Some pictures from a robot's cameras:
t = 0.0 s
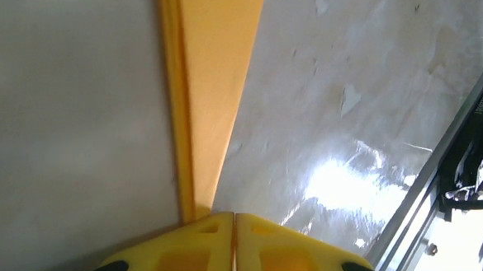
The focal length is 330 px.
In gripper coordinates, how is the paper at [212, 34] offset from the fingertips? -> Go 0.5cm to the left, 5.5cm up and 0.7cm forward.
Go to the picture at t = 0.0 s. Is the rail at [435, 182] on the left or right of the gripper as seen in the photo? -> Right, I think.
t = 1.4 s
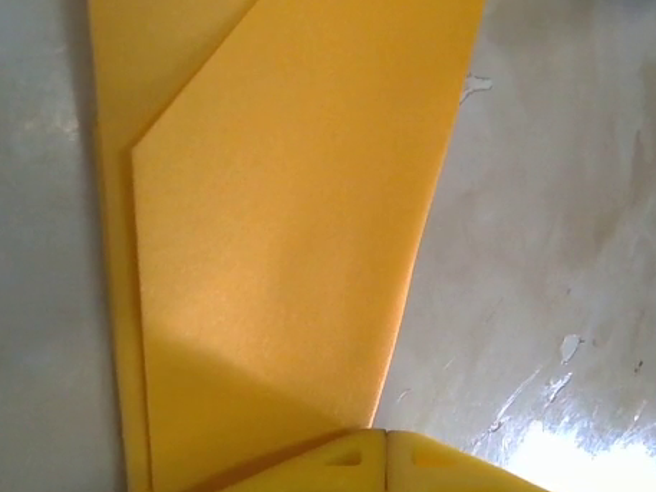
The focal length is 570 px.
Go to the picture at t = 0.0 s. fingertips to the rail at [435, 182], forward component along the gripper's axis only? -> About 13.1cm.
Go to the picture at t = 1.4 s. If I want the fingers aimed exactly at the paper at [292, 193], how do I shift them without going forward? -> The offset is 1.4cm to the left and 4.4cm up.
